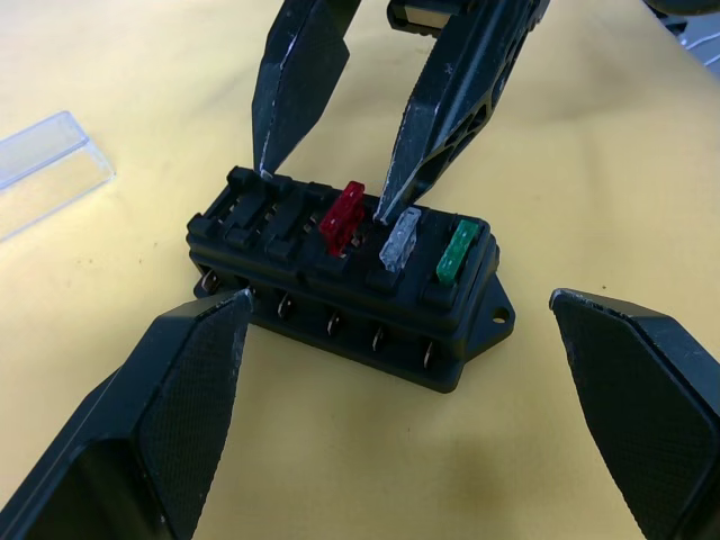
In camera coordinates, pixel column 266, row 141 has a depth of 5.2 in.
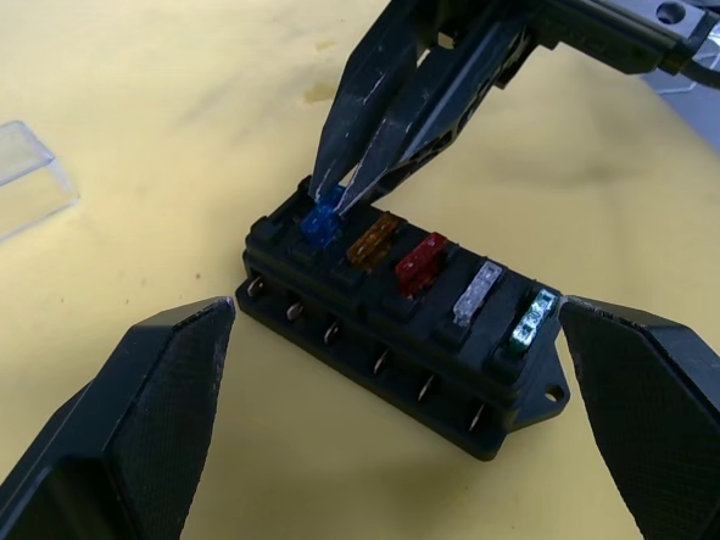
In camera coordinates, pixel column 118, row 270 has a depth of 6.7 in.
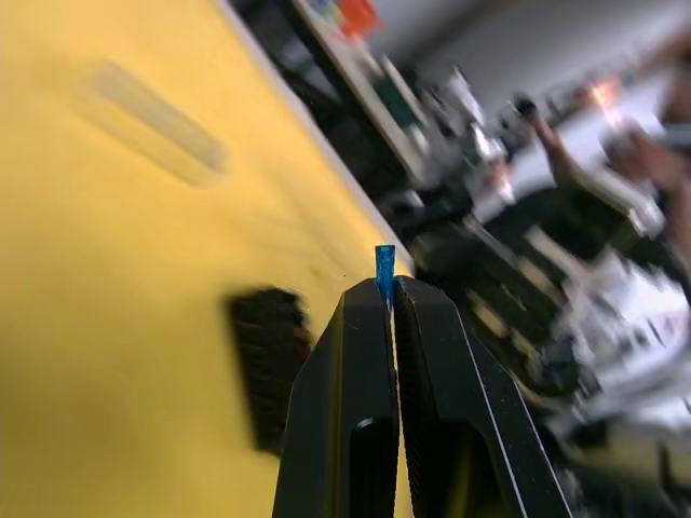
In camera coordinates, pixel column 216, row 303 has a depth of 9.9 in.
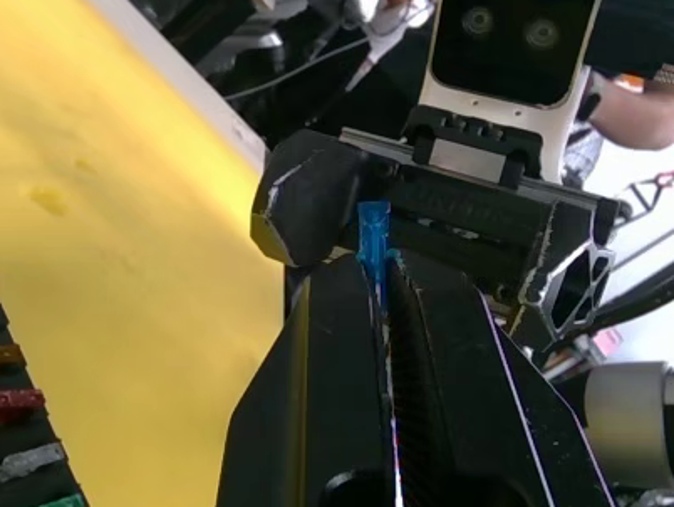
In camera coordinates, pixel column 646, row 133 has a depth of 37.0 in.
